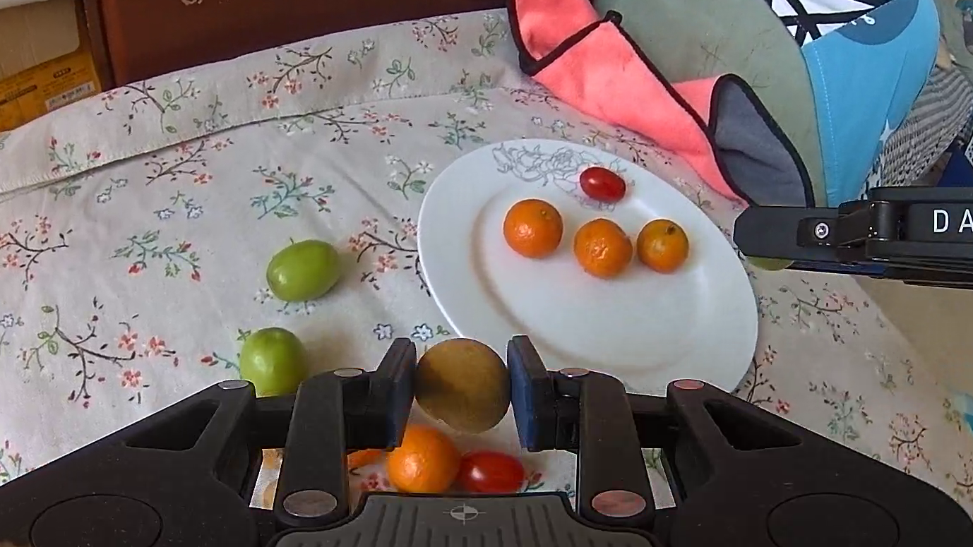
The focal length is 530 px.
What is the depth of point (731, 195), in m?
0.386
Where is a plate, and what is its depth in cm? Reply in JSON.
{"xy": [606, 341], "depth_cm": 26.3}
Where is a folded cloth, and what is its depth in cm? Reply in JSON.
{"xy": [606, 66], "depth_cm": 44.0}
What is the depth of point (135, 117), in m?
0.289
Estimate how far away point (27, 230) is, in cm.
23.5
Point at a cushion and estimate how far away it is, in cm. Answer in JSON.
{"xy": [839, 17], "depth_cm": 31.2}
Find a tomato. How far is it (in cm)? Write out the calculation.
Location: (602, 183)
Edge pixels: (579, 177), (625, 192)
Size in pixels = √((625 − 579)² + (192 − 177)²) = 48 px
Real size ≈ 3.2 cm
Depth = focal length × real size / size in pixels = 530 × 3.2 / 48 = 35.3 cm
